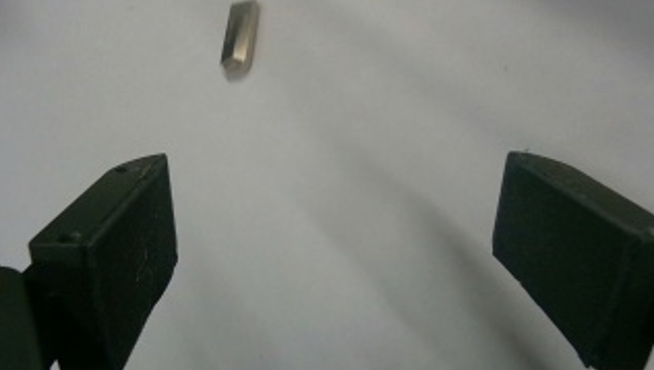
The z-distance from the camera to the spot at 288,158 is 16 centimeters.
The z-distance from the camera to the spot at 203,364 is 13 centimeters.
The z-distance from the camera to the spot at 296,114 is 16 centimeters.
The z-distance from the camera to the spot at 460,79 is 15 centimeters.
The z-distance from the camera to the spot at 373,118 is 15 centimeters.
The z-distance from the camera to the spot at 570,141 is 13 centimeters.
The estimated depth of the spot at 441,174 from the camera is 14 centimeters.
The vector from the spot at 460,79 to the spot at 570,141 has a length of 4 centimeters.
